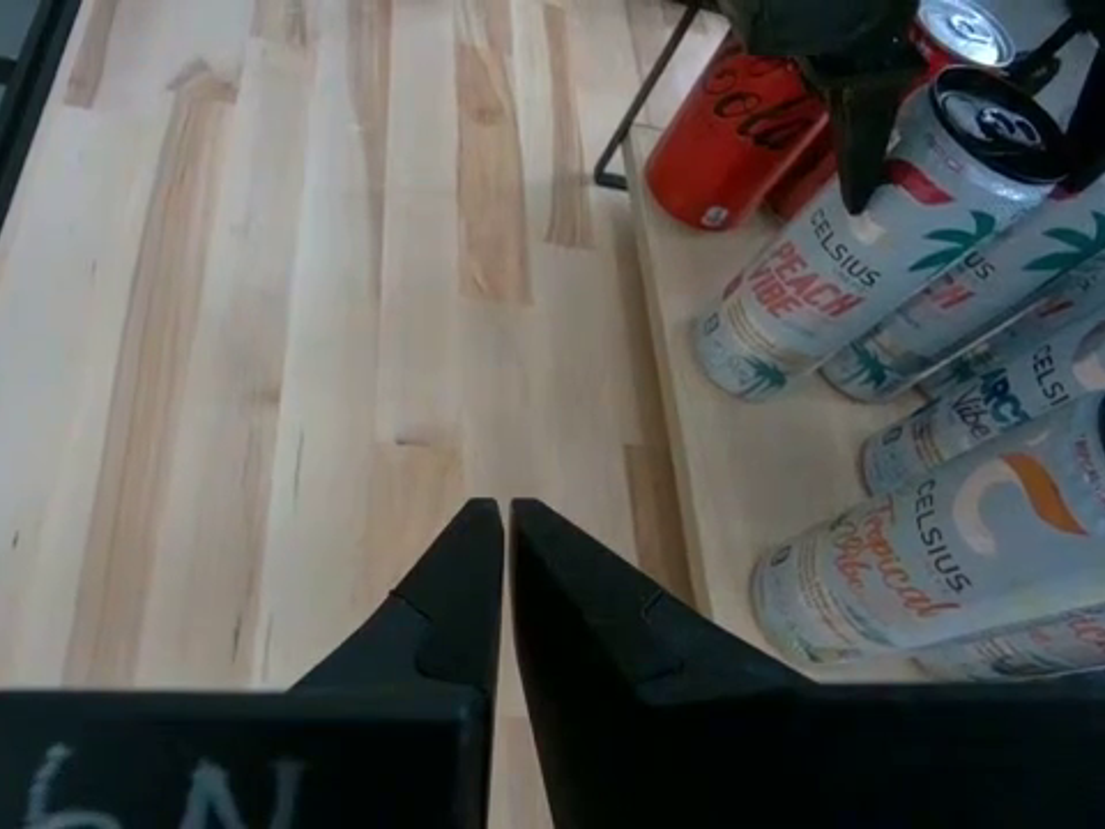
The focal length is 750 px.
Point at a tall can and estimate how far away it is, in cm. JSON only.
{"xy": [974, 160], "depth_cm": 24.3}
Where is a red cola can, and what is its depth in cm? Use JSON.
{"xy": [751, 116], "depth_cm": 34.9}
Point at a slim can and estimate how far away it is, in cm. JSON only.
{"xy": [1099, 222], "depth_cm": 27.2}
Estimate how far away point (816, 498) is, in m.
0.35
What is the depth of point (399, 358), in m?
0.39
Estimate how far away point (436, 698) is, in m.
0.04
